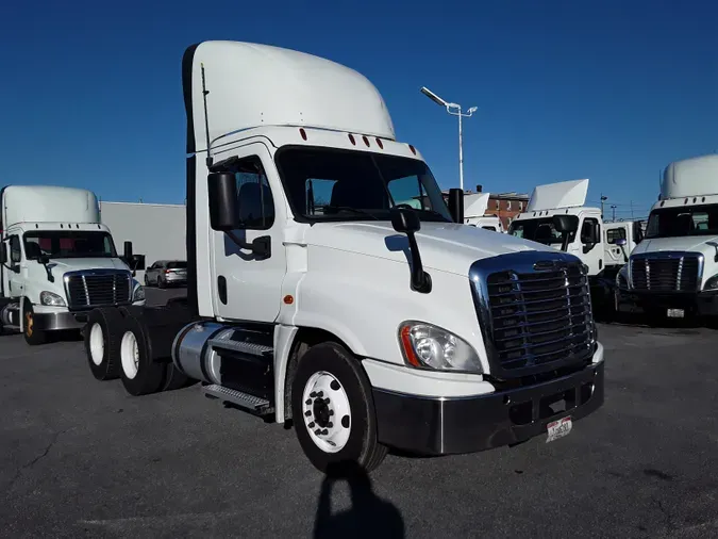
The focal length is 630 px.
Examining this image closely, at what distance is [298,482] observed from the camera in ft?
15.3

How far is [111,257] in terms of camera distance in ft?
43.2

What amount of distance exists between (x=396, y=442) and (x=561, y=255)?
1.93 metres

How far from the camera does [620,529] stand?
3.81m

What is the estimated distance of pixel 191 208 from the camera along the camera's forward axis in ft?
21.8

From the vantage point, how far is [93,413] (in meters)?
6.84

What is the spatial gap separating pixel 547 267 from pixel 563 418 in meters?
1.07

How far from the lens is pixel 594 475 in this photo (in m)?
4.69

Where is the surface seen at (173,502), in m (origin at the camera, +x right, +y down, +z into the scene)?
(-1.28, 1.61, 4.36)

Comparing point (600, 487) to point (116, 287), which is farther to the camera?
point (116, 287)

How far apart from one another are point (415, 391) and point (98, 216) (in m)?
12.0

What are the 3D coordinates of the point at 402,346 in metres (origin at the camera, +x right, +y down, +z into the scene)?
(0.29, 0.51, 4.12)

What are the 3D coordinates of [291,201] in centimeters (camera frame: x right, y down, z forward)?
(-56, -57, 529)

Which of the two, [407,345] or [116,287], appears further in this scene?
[116,287]

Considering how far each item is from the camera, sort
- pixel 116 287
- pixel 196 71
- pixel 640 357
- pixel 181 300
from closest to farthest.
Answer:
pixel 196 71 → pixel 181 300 → pixel 640 357 → pixel 116 287

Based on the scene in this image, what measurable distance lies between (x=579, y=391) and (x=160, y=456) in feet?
11.4

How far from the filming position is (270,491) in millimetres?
4504

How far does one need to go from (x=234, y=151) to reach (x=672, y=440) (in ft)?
15.4

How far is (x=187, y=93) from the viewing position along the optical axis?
676 centimetres

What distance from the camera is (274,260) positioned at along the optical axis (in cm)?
536

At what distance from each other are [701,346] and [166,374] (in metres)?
8.63

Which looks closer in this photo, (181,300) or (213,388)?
(213,388)

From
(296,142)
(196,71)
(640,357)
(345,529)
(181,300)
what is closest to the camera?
(345,529)
